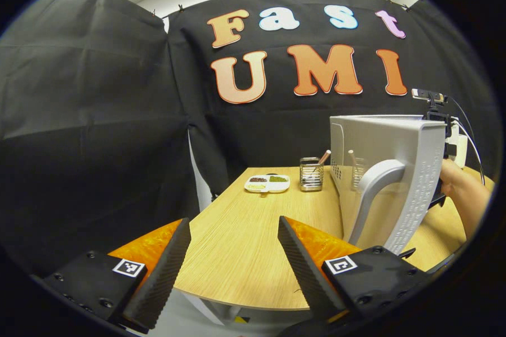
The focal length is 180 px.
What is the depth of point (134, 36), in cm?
72.3
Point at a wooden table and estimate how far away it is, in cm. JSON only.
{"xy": [235, 254], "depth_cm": 27.9}
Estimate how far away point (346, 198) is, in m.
0.33
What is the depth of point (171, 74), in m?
1.01
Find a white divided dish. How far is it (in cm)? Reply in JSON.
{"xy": [267, 183], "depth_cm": 64.3}
